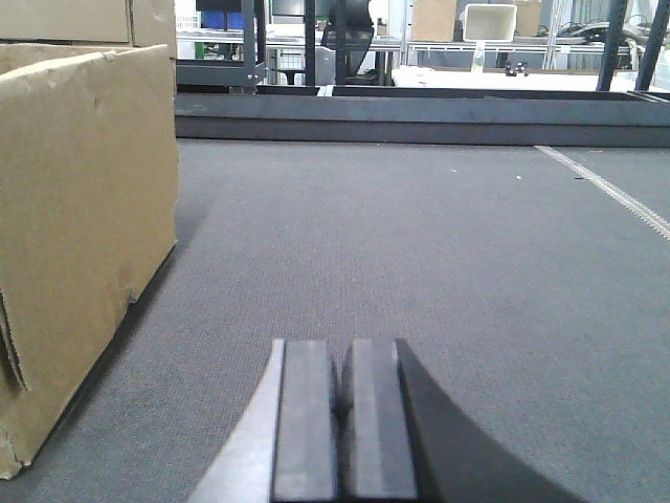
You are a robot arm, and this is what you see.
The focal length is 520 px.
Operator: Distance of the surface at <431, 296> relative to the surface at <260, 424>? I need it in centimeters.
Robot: 37.5 centimeters
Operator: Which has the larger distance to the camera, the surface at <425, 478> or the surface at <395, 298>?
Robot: the surface at <395, 298>
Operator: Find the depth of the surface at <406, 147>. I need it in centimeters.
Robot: 91.1 centimeters
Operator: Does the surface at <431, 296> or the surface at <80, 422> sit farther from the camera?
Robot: the surface at <431, 296>
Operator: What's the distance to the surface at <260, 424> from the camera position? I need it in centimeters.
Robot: 8.5 centimeters
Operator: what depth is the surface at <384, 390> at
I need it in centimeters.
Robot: 9.3 centimeters
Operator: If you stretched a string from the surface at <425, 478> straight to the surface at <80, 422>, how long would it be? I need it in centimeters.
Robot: 29.6 centimeters
